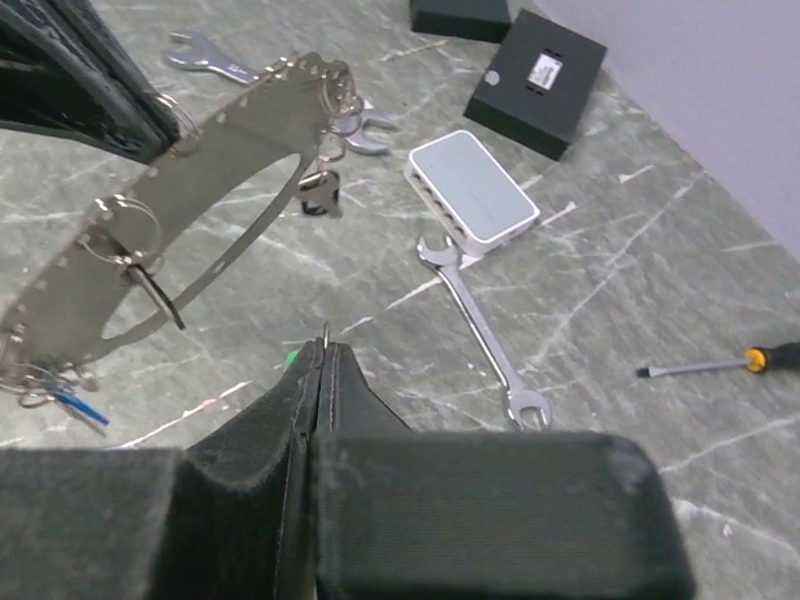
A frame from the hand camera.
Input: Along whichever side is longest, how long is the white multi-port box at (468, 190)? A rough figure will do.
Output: about 0.11 m
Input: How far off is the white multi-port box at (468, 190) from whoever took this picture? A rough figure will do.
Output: about 0.47 m
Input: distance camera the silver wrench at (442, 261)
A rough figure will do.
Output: about 0.45 m
